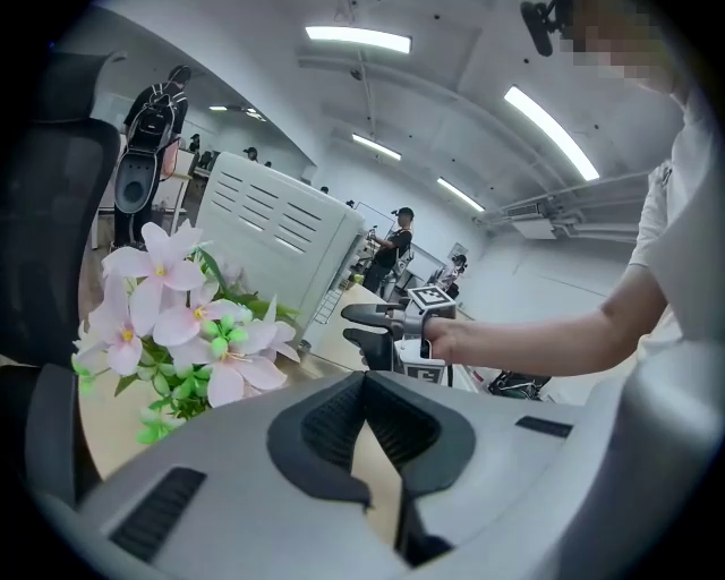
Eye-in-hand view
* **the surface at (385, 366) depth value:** 26.1 centimeters
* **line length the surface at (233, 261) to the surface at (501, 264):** 480.1 centimeters
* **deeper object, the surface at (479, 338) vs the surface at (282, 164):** The surface at (282, 164)
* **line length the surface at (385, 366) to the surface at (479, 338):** 14.9 centimeters
